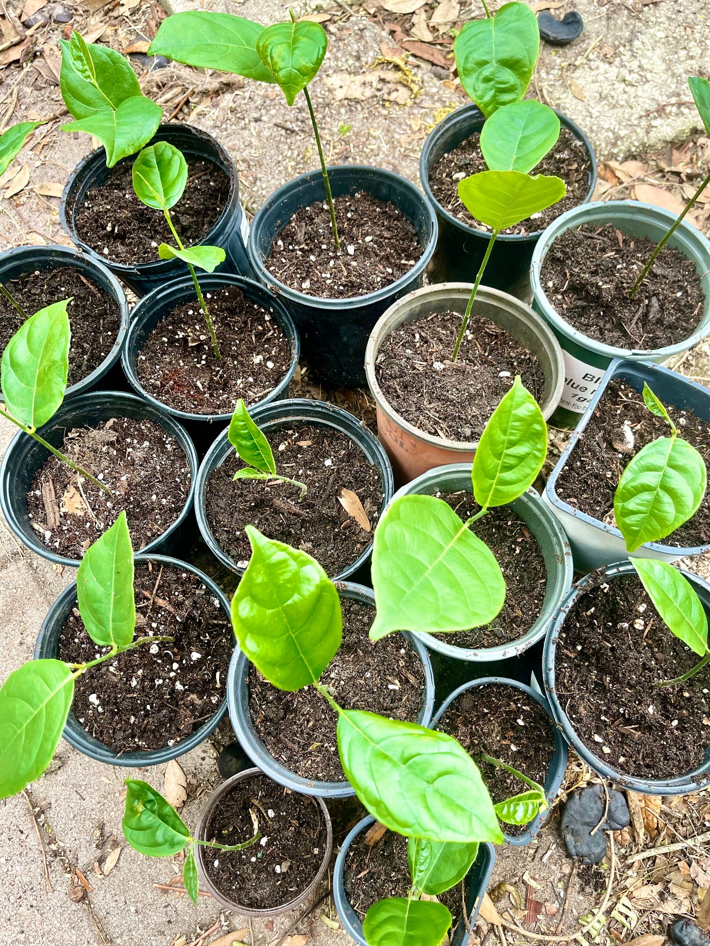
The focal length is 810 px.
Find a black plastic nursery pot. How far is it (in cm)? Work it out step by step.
Pixel: (340, 316)
Endpoints: (326, 382), (351, 165)
Size in the image = √((351 - 326)² + (382 - 165)²) = 218 px
Real size ≈ 20.2 cm
Distance from the camera = focal length · real size / size in the image = 810 · 20.2 / 218 = 75.1 cm
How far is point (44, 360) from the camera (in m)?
0.540
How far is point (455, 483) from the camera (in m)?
0.645
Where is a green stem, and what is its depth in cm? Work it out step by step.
Pixel: (474, 293)
Endpoints: (451, 359), (494, 231)
Size in the image = √((494 - 451)² + (359 - 231)²) = 135 px
Real size ≈ 11.0 cm
Distance from the camera = focal length · real size / size in the image = 810 · 11.0 / 135 = 66.0 cm
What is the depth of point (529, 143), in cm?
52.7
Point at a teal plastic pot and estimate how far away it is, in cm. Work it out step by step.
Pixel: (254, 737)
Endpoints: (244, 750), (414, 638)
Size in the image = √((414 - 244)² + (750 - 638)²) = 204 px
Real size ≈ 15.0 cm
Distance from the camera = focal length · real size / size in the image = 810 · 15.0 / 204 = 59.6 cm
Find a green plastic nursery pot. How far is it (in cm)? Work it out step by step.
Pixel: (72, 721)
Endpoints: (134, 558), (140, 764)
Size in the image = √((140 - 134)² + (764 - 558)²) = 206 px
Real size ≈ 15.9 cm
Distance from the camera = focal length · real size / size in the image = 810 · 15.9 / 206 = 62.5 cm
